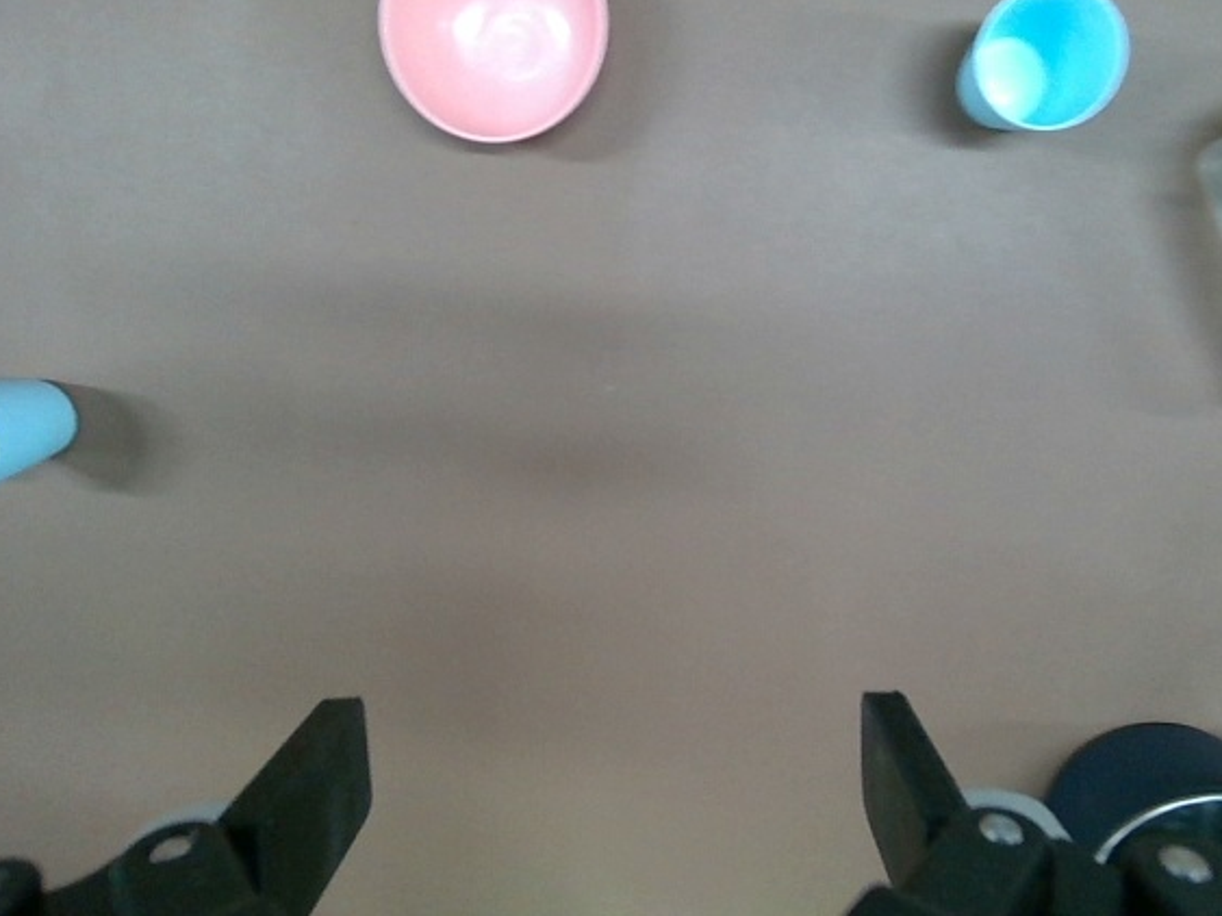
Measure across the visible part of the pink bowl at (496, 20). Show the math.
True span ≈ 13.7 cm
Opposite edges: (380, 20), (606, 20)
Apparent span = 606 - 380 = 226 px
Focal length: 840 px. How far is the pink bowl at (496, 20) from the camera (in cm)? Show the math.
Distance = focal length · true span / apparent span = 840 · 13.7 / 226 = 50.9 cm
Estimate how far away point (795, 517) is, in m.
0.594
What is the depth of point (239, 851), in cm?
11.0
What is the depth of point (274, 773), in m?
0.121
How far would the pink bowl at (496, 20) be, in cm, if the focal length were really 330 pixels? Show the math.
Distance = focal length · true span / apparent span = 330 · 13.7 / 226 = 20.0 cm
